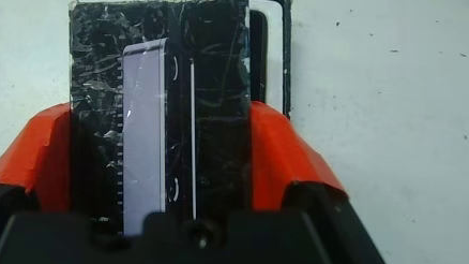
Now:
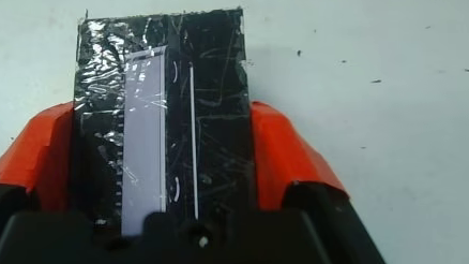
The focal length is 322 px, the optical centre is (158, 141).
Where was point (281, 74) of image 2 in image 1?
[301, 36]
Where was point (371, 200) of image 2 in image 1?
[349, 115]
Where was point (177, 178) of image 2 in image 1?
moved
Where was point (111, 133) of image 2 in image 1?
moved
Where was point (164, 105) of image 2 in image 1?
moved
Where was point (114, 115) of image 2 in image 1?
moved
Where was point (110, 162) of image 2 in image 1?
moved
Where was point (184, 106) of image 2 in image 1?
moved
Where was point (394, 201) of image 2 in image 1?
[365, 117]
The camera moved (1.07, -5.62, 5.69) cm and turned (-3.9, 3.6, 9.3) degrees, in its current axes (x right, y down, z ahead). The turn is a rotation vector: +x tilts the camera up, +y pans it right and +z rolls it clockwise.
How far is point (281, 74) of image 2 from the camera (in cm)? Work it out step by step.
Same point in image 1: (301, 36)
Lens distortion: small
With the camera's turn undone = (301, 36) rotated by (3.9, -3.6, -9.3) degrees = (261, -6)
Disparity in y = -6 - 74 = -80 px
Pixels from centre = -6 - 141 = -147 px
Depth = (focal length * move down - pixels from centre * move ahead) / disparity = (322 * (-5.62) - (-147) * 5.69) / (-80) = (-1809.64 - (-836.43)) / (-80) = -973.21 / (-80) = 12.2 cm
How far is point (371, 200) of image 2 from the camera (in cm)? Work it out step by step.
Same point in image 1: (349, 115)
Lens distortion: small
With the camera's turn undone = (349, 115) rotated by (3.9, -3.6, -9.3) degrees = (316, 66)
Disparity in y = 66 - 200 = -134 px
Pixels from centre = 66 - 141 = -75 px
Depth = (focal length * move down - pixels from centre * move ahead) / disparity = (322 * (-5.62) - (-75) * 5.69) / (-134) = (-1809.64 - (-426.75)) / (-134) = -1382.89 / (-134) = 10.3 cm
